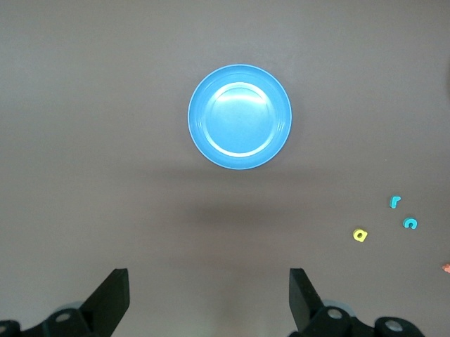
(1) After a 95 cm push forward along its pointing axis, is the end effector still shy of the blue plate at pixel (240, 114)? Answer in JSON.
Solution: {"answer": false}
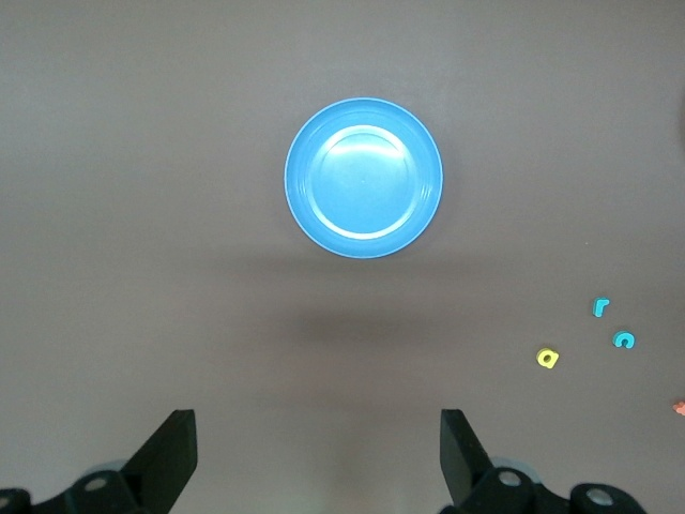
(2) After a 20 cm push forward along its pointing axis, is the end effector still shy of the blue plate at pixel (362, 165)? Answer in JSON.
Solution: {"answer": true}
